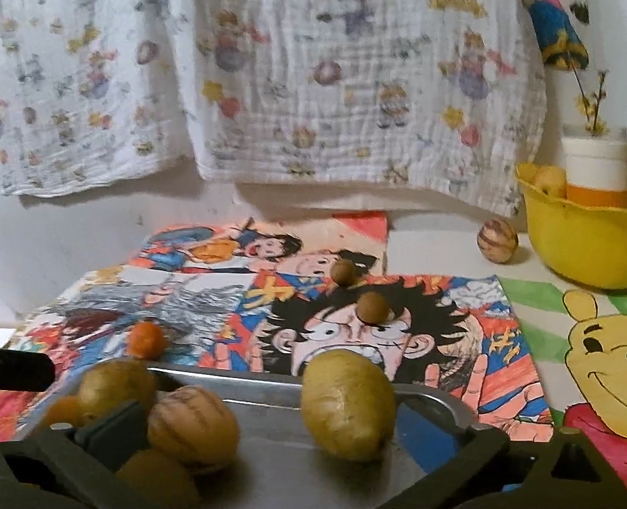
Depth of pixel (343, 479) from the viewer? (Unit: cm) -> 20.1 cm.
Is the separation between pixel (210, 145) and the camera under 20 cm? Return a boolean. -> False
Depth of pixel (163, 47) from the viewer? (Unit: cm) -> 50.8 cm.
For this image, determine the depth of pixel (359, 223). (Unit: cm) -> 56.3 cm.
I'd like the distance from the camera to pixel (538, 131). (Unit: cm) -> 44.0 cm.
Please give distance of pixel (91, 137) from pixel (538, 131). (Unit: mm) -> 680 mm.
